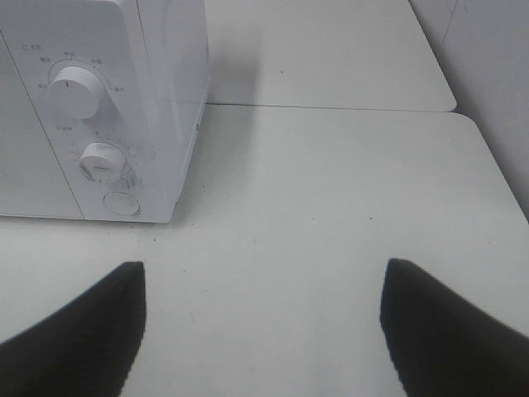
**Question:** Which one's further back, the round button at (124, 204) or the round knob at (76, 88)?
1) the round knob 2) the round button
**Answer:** 2) the round button

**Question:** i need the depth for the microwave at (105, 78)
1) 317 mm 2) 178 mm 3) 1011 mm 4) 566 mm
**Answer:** 1) 317 mm

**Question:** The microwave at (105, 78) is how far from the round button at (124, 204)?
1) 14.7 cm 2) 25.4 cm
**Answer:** 1) 14.7 cm

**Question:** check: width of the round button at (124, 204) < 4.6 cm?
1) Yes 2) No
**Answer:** 1) Yes

